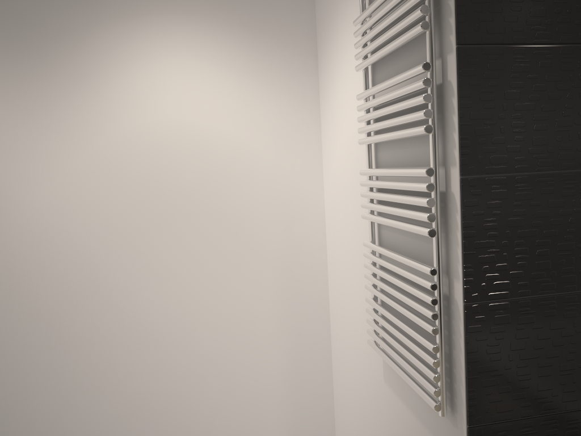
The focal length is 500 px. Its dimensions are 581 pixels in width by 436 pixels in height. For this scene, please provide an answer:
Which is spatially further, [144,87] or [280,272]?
[280,272]

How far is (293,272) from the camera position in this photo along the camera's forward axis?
2.25 m

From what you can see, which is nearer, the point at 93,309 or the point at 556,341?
the point at 556,341

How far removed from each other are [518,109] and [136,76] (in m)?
1.54

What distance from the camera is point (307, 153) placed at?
2.24 m

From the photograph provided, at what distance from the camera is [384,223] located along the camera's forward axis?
1410 mm

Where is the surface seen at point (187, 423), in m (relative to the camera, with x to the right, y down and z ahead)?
(-0.45, 0.97, 2.21)

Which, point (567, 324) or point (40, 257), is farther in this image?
point (40, 257)

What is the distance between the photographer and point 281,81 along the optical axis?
86.5 inches

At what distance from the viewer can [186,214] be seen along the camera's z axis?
216 cm

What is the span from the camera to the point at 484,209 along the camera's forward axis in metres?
1.10

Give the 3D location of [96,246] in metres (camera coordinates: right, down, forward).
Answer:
(-0.81, 0.19, 2.10)

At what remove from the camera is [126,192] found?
2105mm

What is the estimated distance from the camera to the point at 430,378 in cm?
118

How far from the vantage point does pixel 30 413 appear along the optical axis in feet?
6.84

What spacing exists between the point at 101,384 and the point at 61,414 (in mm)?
200

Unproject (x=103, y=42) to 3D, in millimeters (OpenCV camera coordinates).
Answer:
(-764, -647, 2054)

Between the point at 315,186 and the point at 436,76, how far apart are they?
1135mm

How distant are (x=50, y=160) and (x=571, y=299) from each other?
6.20ft

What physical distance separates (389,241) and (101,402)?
1458 millimetres

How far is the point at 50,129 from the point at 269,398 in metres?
1.49
